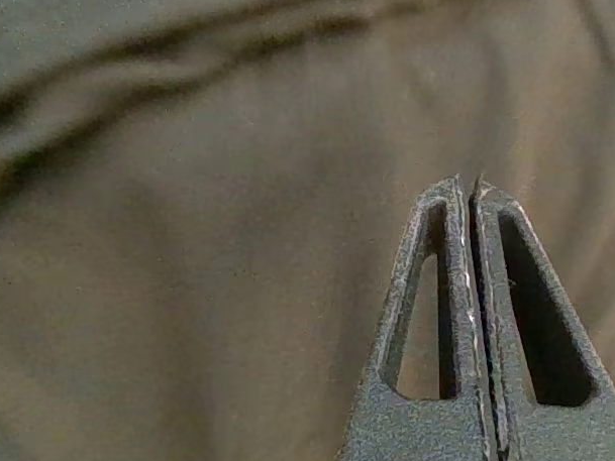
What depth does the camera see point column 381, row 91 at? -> I'd estimate 14.3 centimetres.
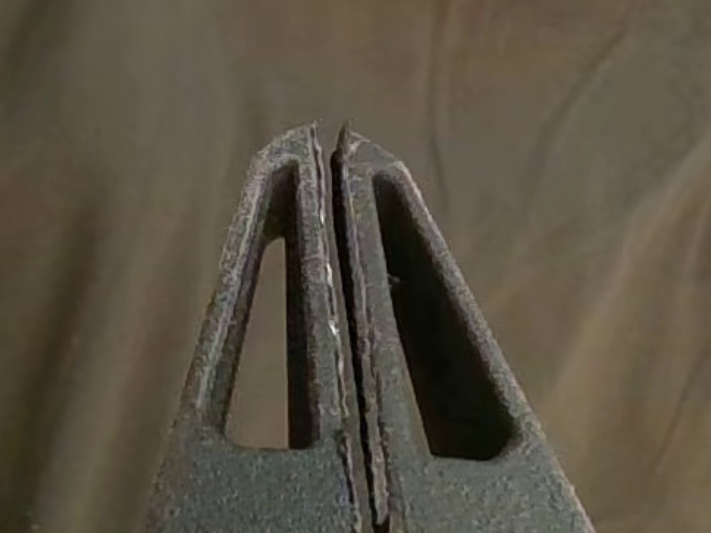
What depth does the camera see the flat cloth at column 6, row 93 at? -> I'd estimate 20.2 centimetres.
